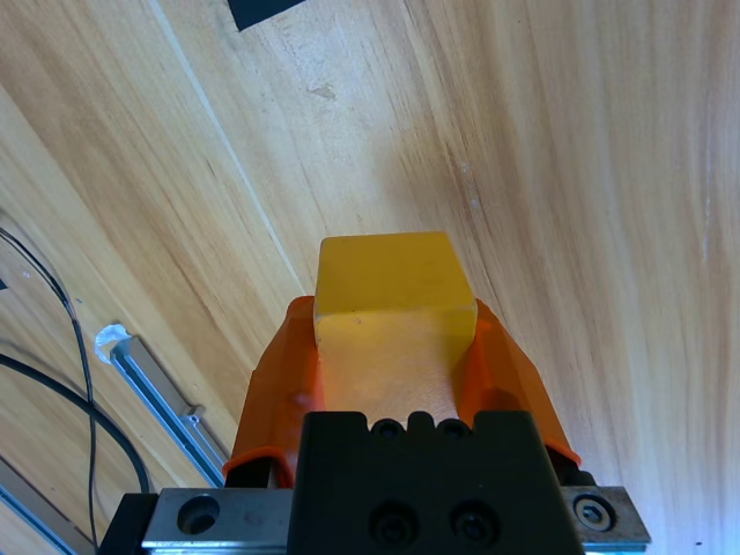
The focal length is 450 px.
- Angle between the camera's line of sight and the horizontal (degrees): 61°
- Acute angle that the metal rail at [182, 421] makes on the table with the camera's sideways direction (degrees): 69°
